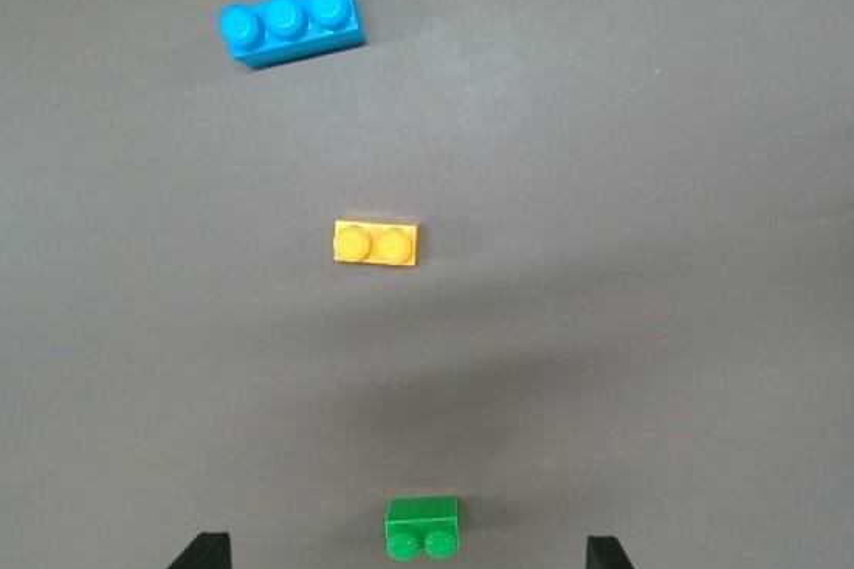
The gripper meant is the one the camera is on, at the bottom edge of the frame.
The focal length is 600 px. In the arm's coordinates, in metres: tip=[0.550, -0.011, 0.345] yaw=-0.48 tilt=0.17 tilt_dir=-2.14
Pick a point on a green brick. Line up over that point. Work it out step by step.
Green brick: at (423, 527)
Spot straight below the gripper: (443, 286)
Gap right in the image ≈ -0.020 m
Gap up in the image ≈ -0.202 m
Image right, in the arm's axes = (cos(yaw), sin(yaw)) = (cos(-0.48), sin(-0.48)) = (0.887, -0.462)
Image up, in the arm's axes = (-sin(yaw), cos(yaw)) = (0.462, 0.887)
Move = gap right × image right + gap up × image up = -0.020 × (0.887, -0.462) + (-0.202) × (0.462, 0.887) = (-0.111, -0.170) m
New position = tip + move = (0.550, -0.011) + (-0.111, -0.170) = (0.439, -0.181) m
Length of the move = √((-0.111)² + (-0.170)²) = 0.203 m
Already lined up (within 0.02 m)? 0.203 ≥ 0.02, so no
